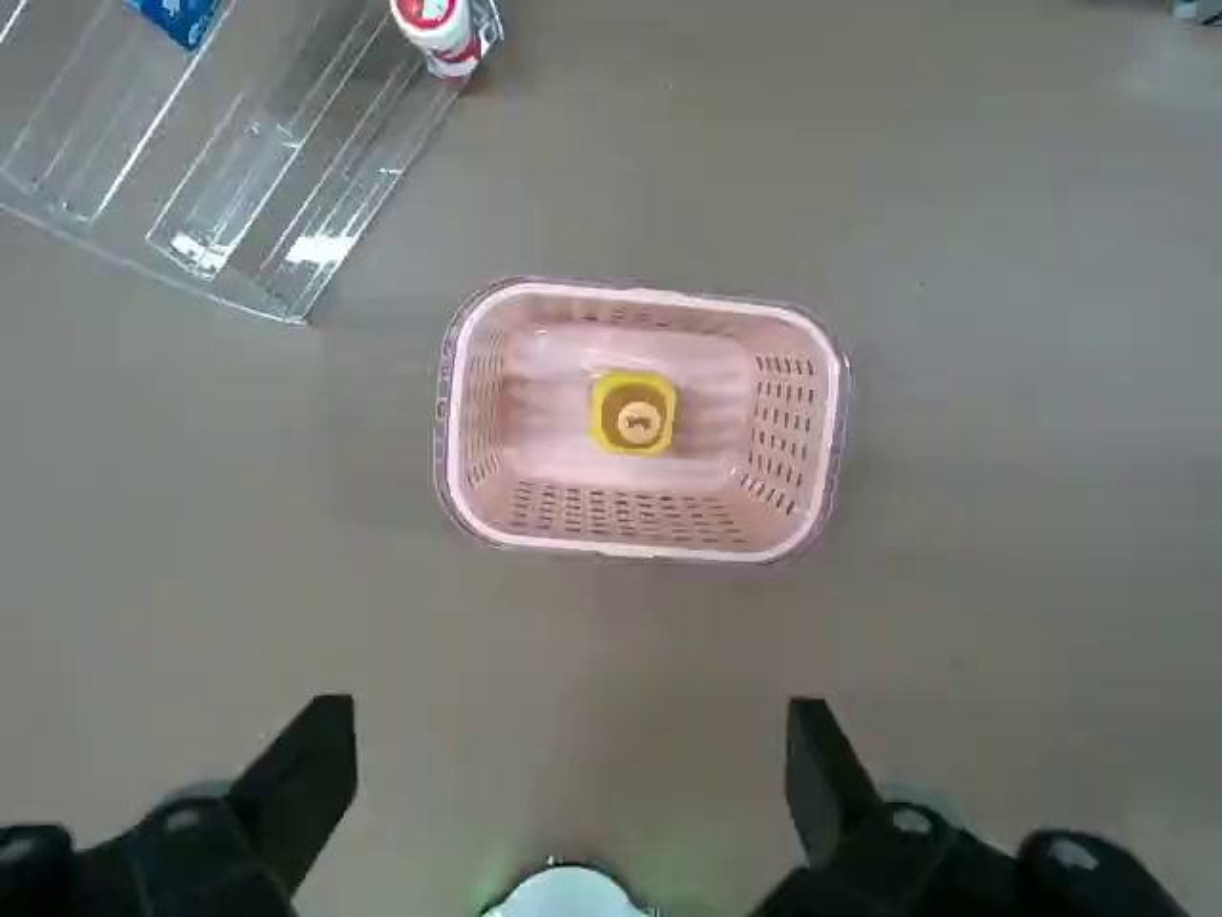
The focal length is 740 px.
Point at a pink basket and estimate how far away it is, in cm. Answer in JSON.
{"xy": [789, 425], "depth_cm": 61.8}
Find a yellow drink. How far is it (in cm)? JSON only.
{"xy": [634, 413], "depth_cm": 49.3}
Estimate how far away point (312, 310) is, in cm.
68.3
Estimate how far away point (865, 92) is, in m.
0.68
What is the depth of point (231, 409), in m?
0.69
